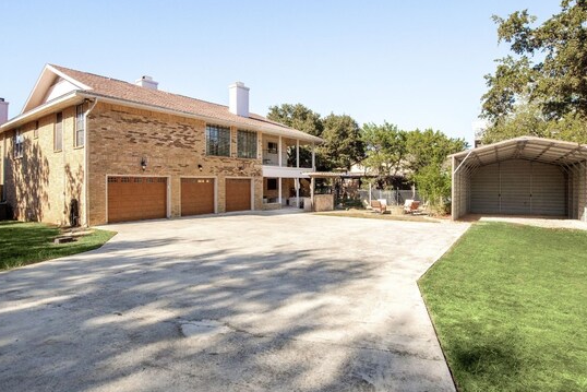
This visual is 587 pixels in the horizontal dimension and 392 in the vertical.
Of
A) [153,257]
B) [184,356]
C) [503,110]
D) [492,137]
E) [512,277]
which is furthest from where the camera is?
[492,137]

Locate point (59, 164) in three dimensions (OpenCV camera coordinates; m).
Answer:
(-11.02, -1.49, 15.83)

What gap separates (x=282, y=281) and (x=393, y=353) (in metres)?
2.91

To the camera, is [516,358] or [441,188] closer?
[516,358]

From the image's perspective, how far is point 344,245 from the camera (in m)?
10.2

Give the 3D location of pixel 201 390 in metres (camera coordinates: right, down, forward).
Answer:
(-0.75, 1.57, 2.81)

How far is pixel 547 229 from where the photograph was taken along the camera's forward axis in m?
14.5

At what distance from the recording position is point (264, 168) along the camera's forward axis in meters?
23.5

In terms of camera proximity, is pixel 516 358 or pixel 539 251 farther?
pixel 539 251

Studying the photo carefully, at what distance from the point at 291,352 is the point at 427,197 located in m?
19.6

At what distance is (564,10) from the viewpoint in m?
16.9

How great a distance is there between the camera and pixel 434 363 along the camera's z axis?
3392mm

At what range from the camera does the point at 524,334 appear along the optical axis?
13.1 ft

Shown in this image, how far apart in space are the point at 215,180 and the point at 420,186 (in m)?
12.3

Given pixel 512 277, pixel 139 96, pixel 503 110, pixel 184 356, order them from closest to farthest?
1. pixel 184 356
2. pixel 512 277
3. pixel 139 96
4. pixel 503 110

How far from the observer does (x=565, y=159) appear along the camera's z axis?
19389mm

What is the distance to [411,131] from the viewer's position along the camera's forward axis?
31543 millimetres

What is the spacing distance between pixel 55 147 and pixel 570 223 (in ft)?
82.3

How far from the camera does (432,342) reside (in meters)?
3.86

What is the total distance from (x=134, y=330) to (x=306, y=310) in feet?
7.08

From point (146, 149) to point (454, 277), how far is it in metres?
14.4

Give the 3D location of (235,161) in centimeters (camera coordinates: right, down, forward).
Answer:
(-362, -215, 2114)

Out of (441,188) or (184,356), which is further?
(441,188)
